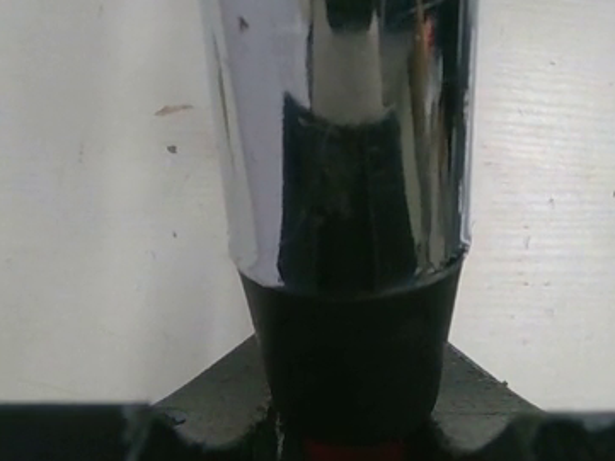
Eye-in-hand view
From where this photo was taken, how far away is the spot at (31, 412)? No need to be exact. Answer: 4 centimeters
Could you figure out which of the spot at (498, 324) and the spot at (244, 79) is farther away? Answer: The spot at (498, 324)
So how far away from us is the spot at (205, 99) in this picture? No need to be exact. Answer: 28 centimeters
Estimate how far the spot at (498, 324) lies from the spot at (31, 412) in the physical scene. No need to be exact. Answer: 27 centimeters
